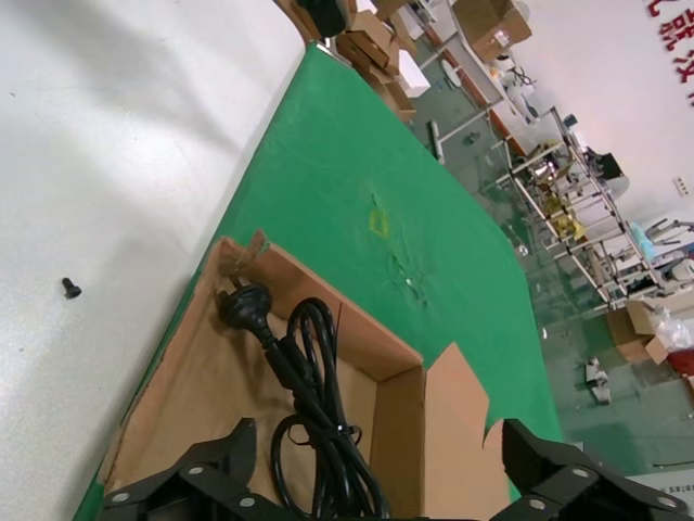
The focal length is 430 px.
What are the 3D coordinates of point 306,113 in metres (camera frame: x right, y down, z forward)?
(-0.052, -0.181, 0.513)

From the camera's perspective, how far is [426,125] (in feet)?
11.332

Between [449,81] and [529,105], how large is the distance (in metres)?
2.057

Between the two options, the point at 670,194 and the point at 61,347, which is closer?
the point at 61,347

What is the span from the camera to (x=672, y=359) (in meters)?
5.292

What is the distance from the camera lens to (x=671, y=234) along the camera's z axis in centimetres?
482.7

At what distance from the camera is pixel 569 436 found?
2701 millimetres

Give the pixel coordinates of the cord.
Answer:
(308, 370)

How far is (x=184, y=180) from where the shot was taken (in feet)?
1.129

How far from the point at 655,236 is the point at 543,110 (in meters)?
2.047

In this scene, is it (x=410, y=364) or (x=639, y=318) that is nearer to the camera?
(x=410, y=364)

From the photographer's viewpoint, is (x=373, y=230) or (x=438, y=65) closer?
(x=373, y=230)

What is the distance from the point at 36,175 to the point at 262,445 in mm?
224

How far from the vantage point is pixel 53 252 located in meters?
0.247

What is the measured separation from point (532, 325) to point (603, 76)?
14.429 ft

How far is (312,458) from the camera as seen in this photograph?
30.7 centimetres

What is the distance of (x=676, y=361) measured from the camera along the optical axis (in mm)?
5302

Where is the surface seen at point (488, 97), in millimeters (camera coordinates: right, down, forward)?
(927, -1106, 2818)
